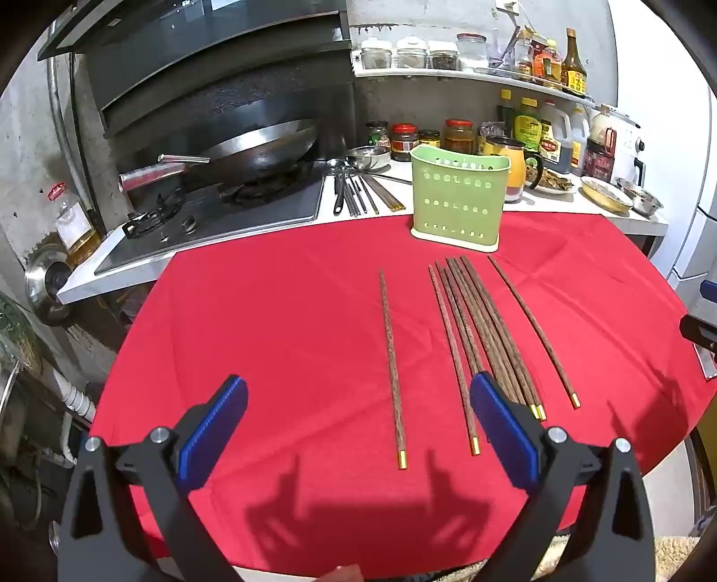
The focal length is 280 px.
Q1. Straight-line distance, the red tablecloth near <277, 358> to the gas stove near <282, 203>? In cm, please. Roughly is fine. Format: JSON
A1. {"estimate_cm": 40}

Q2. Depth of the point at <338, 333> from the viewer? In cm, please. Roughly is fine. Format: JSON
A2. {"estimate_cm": 30}

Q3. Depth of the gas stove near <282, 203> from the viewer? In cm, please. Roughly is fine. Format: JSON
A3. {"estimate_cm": 56}

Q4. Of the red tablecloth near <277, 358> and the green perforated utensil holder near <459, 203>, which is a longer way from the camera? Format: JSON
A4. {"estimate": "green perforated utensil holder"}

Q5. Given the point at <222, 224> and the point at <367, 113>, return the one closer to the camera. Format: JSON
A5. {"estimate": "point at <222, 224>"}

